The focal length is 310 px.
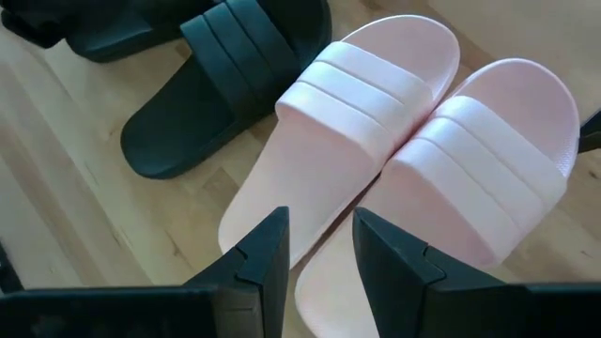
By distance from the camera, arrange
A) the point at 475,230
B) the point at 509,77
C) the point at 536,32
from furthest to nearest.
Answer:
the point at 536,32 > the point at 509,77 > the point at 475,230

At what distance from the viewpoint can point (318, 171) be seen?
0.25m

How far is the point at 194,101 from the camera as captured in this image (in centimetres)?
28.5

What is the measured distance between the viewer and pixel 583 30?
23.2 cm

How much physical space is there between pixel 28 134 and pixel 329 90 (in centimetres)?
38.8

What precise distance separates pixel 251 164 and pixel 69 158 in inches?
9.10

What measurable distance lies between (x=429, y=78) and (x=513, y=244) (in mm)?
128

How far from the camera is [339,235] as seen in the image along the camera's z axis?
242mm

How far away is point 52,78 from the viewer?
374mm

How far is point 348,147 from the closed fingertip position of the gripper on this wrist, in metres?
0.12

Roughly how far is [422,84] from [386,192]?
3.20 inches

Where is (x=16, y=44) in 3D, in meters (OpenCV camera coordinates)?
(-0.369, -0.163, 0.396)

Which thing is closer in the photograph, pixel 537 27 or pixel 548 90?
pixel 548 90

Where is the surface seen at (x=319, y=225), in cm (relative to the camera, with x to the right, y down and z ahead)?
(1.7, 4.6, 24.7)

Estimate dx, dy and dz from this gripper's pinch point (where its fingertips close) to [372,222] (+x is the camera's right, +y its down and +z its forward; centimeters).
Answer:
(1.1, -0.3, -1.8)

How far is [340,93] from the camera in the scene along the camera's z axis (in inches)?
8.73

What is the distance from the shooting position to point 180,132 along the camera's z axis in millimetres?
286

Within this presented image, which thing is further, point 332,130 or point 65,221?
point 65,221

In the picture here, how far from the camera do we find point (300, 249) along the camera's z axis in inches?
9.70

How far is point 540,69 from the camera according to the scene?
0.21 m

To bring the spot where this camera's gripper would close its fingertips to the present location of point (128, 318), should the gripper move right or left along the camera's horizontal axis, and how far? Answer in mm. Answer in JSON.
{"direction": "left", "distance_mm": 30}

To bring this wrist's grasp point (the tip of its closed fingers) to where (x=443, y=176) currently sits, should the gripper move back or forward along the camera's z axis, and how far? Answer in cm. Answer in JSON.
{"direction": "forward", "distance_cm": 8.1}

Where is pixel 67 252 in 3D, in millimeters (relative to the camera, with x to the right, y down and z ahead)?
(-261, 93, 341)

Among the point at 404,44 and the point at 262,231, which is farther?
the point at 404,44

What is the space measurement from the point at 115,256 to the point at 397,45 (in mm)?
344

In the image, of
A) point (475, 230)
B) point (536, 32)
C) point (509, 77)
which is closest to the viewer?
point (475, 230)
